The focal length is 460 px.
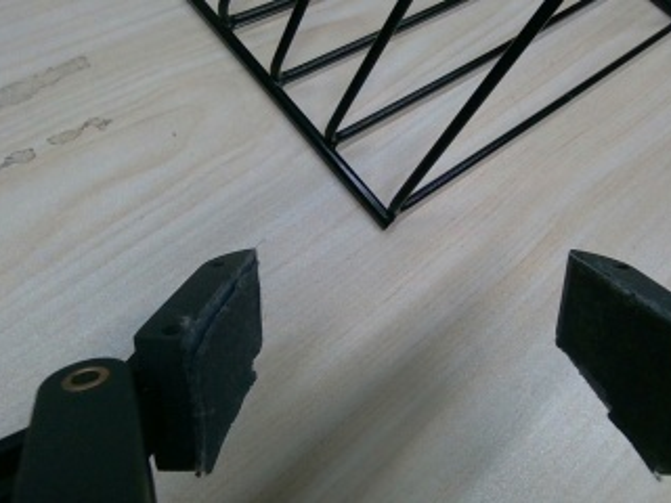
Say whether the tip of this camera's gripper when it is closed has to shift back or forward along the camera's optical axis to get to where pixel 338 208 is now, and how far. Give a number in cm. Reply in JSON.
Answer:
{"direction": "forward", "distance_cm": 3.4}

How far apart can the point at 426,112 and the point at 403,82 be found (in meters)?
0.015

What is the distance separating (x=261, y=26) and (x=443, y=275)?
117 mm

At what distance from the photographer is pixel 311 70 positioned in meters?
0.166

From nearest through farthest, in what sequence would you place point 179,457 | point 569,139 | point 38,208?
point 179,457 < point 38,208 < point 569,139

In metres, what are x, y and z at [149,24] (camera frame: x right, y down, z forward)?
(-0.067, -0.082, 0.168)

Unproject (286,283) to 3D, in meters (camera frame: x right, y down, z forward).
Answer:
(-0.014, 0.009, 0.134)

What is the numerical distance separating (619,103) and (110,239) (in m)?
0.195

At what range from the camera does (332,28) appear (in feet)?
0.582

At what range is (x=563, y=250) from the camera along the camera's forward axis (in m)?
0.147

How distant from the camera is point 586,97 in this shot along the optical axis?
6.98 inches

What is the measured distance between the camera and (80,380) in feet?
0.223

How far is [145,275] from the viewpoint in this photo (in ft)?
0.430

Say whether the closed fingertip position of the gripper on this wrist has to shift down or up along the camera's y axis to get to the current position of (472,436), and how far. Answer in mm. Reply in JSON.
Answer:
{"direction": "down", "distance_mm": 44}

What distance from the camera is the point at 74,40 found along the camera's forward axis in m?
0.162

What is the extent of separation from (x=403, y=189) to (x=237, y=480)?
90mm

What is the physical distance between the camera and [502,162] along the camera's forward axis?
160mm

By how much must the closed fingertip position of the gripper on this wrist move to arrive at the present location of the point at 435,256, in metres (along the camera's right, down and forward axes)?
(0.013, -0.005, 0.030)

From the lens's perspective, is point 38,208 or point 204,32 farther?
point 204,32

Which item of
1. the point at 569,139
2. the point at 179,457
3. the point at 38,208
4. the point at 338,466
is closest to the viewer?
the point at 179,457

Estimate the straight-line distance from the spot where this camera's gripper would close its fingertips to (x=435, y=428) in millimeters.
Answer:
43

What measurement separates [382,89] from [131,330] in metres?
0.117

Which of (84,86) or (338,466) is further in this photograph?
(84,86)

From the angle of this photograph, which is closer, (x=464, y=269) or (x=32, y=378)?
(x=32, y=378)

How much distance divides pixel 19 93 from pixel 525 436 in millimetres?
186

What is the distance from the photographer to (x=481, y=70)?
177 mm

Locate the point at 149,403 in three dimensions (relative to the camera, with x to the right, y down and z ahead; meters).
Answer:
(-0.028, 0.023, 0.070)
